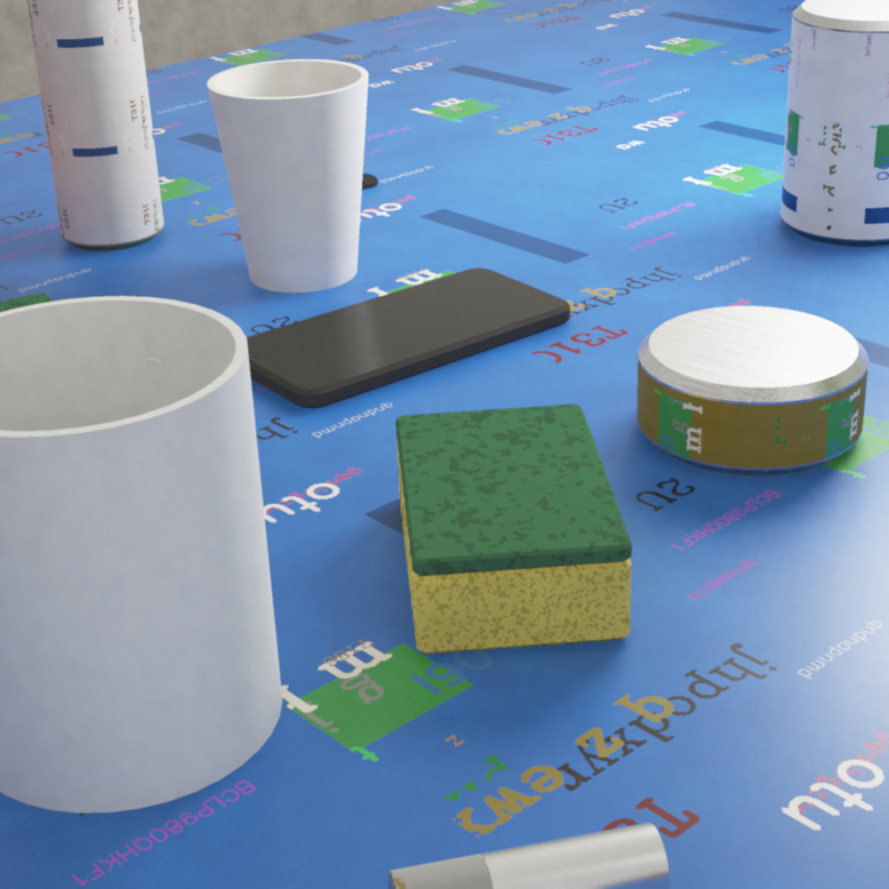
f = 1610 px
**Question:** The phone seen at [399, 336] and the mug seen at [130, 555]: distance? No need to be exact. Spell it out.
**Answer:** Thirty-one centimetres.

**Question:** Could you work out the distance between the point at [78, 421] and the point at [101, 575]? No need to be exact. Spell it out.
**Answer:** Nine centimetres.

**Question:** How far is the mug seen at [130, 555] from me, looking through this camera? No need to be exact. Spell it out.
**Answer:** Forty centimetres.

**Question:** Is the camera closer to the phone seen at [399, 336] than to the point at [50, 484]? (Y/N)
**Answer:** N.

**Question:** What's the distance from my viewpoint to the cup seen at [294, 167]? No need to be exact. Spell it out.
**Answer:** Seventy-three centimetres.

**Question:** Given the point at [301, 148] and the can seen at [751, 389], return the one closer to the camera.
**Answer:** The can seen at [751, 389].

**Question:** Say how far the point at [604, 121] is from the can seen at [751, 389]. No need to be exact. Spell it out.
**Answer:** Forty-eight centimetres.

